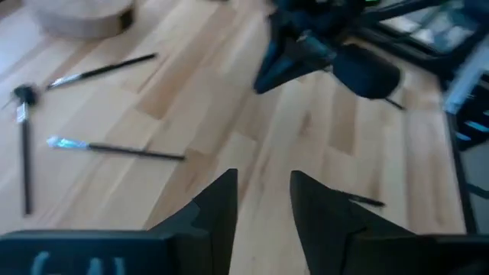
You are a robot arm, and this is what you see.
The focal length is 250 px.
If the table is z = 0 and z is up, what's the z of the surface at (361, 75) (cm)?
16.6 cm

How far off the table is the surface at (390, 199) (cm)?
0.0 cm

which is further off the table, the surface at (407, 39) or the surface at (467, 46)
The surface at (467, 46)

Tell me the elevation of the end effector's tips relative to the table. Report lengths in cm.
17.8 cm

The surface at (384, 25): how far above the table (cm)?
2.4 cm

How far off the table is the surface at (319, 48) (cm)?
14.8 cm

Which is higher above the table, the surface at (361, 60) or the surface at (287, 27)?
The surface at (361, 60)

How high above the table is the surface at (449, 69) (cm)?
2.8 cm

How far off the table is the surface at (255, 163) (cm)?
0.0 cm

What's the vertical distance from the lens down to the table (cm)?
27.6 cm

